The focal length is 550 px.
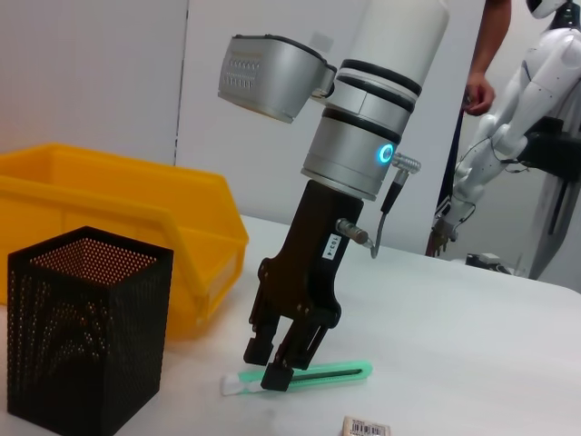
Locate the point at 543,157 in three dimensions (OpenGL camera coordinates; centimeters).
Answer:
(86.2, 21.0, -185.8)

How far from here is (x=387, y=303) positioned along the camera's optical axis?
607mm

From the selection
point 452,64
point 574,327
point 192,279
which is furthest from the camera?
point 452,64

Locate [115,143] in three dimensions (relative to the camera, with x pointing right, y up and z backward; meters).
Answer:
(-0.208, 0.095, -0.687)

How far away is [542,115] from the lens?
178.2 centimetres

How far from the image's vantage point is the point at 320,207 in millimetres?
355

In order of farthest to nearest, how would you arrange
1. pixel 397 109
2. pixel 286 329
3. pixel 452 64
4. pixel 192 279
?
1. pixel 452 64
2. pixel 286 329
3. pixel 192 279
4. pixel 397 109

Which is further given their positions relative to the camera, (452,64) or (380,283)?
(452,64)

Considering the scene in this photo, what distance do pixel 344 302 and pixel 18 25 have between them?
0.410 m

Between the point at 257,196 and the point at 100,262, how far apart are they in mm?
467

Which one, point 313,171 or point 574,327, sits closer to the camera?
point 313,171

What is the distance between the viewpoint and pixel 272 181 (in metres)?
0.835

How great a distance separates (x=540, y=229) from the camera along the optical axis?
1967mm

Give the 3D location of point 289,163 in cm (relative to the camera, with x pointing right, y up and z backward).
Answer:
(0.7, 8.6, -82.3)

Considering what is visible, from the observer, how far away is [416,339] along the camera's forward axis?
21.17 inches

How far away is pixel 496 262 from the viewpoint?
220.1 centimetres

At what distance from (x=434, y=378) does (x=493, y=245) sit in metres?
2.217

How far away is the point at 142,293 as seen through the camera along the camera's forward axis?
342 millimetres

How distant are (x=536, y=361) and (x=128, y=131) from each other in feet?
1.756

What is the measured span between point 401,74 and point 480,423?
0.887ft

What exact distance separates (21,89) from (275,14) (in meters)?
0.384

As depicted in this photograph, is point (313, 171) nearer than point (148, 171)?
Yes

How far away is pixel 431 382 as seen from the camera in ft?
1.536
